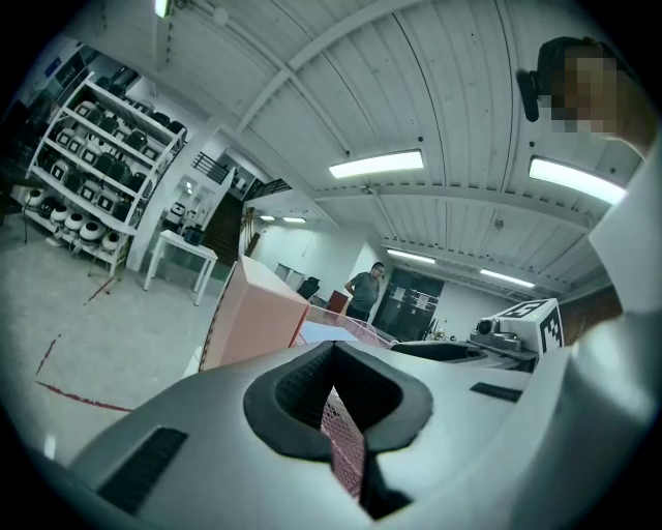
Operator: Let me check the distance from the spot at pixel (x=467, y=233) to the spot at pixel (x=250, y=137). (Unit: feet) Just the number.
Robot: 13.9
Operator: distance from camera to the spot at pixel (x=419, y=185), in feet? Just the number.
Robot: 6.4
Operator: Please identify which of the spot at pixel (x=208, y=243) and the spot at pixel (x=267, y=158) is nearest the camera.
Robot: spot at pixel (x=267, y=158)
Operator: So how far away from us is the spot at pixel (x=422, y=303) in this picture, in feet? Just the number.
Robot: 13.7
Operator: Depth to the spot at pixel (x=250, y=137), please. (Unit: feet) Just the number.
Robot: 6.9
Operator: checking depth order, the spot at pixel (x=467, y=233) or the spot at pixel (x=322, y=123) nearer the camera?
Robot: spot at pixel (x=322, y=123)
